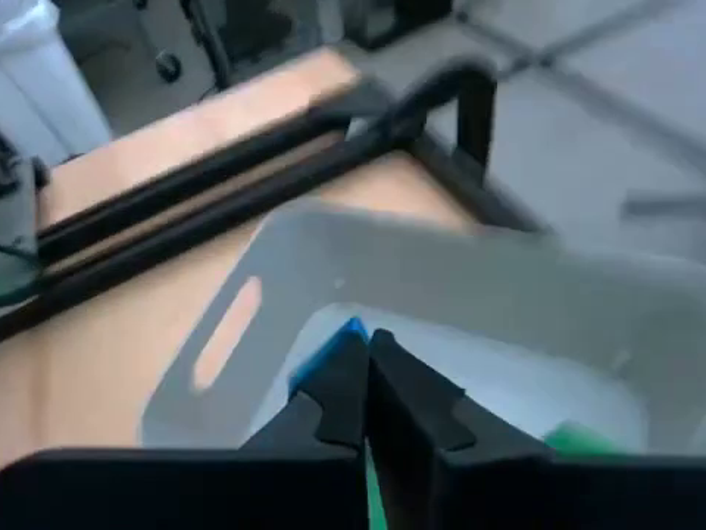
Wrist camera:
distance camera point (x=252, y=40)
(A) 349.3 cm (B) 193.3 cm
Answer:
B
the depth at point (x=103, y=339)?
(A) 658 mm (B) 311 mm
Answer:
B
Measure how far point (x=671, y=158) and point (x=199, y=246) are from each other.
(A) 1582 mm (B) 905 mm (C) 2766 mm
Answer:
A
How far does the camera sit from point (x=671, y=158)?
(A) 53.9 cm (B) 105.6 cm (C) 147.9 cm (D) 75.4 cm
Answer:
C
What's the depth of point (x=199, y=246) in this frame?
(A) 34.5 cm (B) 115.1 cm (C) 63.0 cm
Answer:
A
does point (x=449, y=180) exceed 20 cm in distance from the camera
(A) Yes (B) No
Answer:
A
